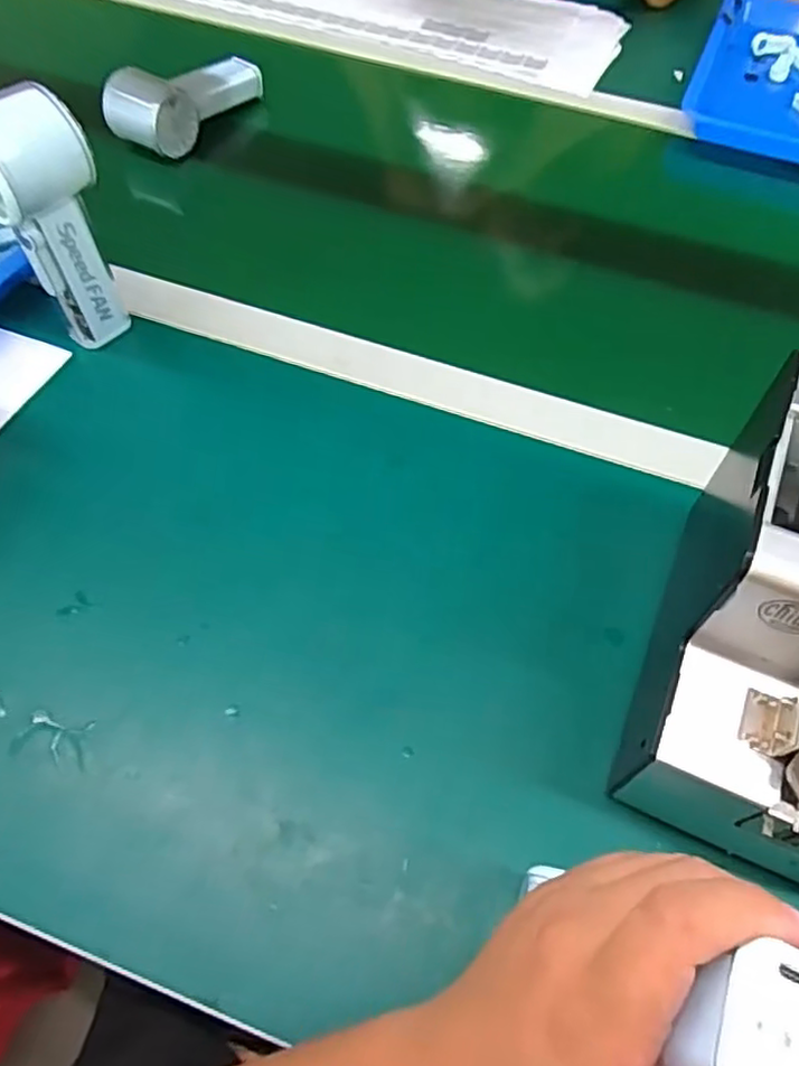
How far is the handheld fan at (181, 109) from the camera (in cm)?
63.7
